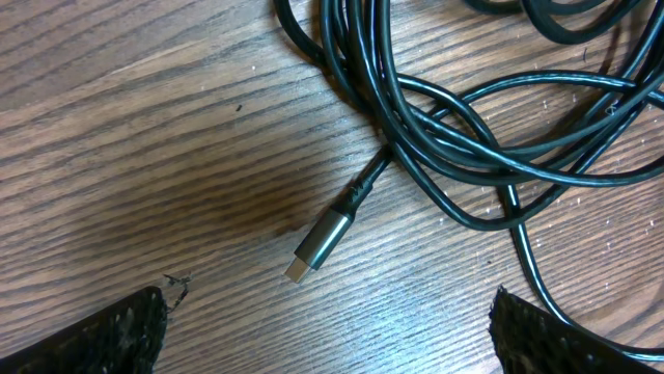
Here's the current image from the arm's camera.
is the camera less than 170 mm away from the metal plug located at 319,244
(yes/no) Yes
From the camera, how far is point 474,128? Report lengths in millimetres. A rough figure will do. Leave out the unit. 123
need distance the metal plug located at 319,244 to point 256,219
Report lengths in millimetres. A rough figure will do. Leave out the unit. 28
is the camera less than 400 mm away from point 635,317
(yes/no) Yes
the depth at point 568,85? Report lengths in millimetres. A rough figure will do. Leave out the unit. 134
Looking at this photo, what's the depth of point 88,196? Report lengths in millimetres. A rough figure will do. Leave out the unit. 118
